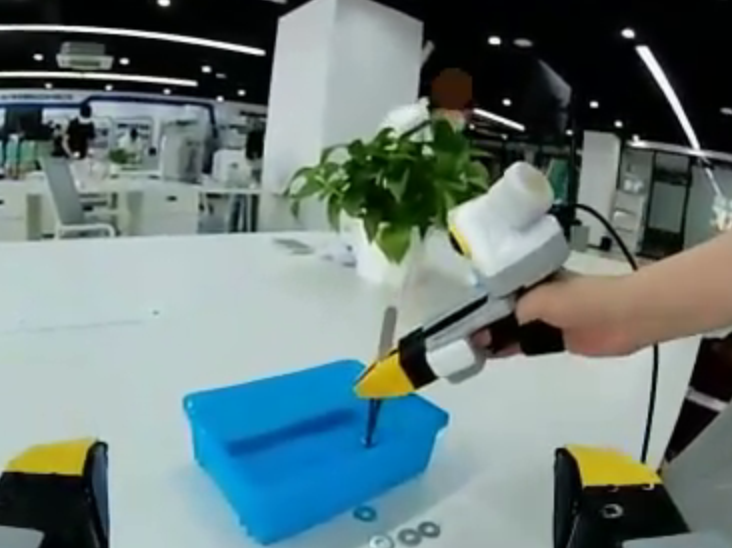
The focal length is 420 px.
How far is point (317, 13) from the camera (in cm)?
316.4
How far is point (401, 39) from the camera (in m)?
3.309
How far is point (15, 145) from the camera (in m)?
4.049
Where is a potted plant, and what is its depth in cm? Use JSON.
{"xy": [395, 183], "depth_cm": 71.2}
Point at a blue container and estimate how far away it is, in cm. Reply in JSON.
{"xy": [279, 443], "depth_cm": 32.2}
